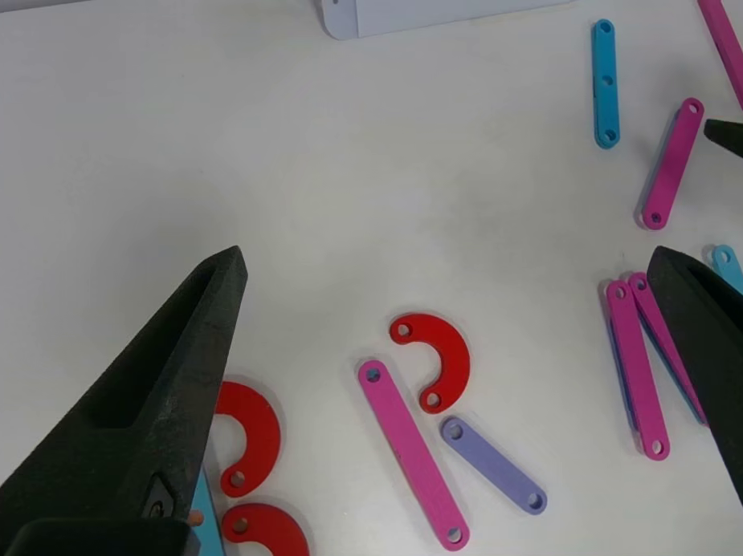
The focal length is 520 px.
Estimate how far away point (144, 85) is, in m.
0.365
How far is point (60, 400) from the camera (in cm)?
31.0
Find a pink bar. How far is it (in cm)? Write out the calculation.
Location: (395, 420)
Opposite edges: (365, 362), (460, 548)
Apparent size = √((460 − 365)² + (548 − 362)²) = 209 px
Real size ≈ 13.2 cm
Distance = focal length × real size / apparent size = 520 × 13.2 / 209 = 32.8 cm
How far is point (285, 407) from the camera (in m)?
0.332
